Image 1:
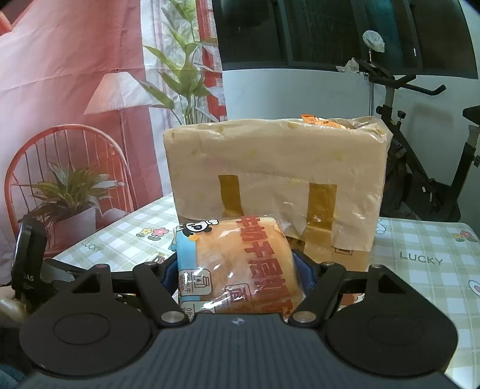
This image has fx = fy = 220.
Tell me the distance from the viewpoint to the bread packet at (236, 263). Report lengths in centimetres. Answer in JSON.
{"value_cm": 10.8}

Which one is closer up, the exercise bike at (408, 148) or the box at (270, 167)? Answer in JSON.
{"value": "box"}

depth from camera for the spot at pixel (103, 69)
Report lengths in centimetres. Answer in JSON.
{"value_cm": 47.6}

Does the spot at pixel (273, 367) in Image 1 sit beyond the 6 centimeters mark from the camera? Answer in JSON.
{"value": false}

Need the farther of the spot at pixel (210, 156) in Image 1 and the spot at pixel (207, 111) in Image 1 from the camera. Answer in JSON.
{"value": "spot at pixel (207, 111) in Image 1"}

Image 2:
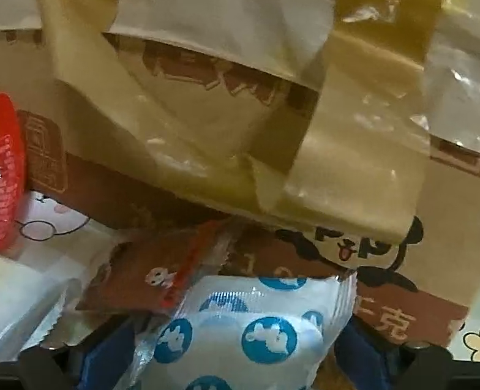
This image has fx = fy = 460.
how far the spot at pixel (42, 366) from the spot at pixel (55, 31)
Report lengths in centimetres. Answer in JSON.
{"value_cm": 7.9}

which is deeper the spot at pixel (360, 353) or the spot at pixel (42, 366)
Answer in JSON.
{"value": "spot at pixel (360, 353)"}

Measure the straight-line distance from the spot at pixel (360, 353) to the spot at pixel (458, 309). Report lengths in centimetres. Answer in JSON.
{"value_cm": 6.4}

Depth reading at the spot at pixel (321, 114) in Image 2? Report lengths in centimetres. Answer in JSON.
{"value_cm": 9.3}

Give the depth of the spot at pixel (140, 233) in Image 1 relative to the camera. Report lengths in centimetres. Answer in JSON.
{"value_cm": 48.5}

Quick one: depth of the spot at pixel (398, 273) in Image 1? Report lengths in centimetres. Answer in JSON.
{"value_cm": 27.0}

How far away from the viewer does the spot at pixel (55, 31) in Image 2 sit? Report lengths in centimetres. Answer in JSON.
{"value_cm": 10.3}

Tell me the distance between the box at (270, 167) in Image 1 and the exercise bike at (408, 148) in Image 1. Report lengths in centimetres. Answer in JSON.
{"value_cm": 114.7}

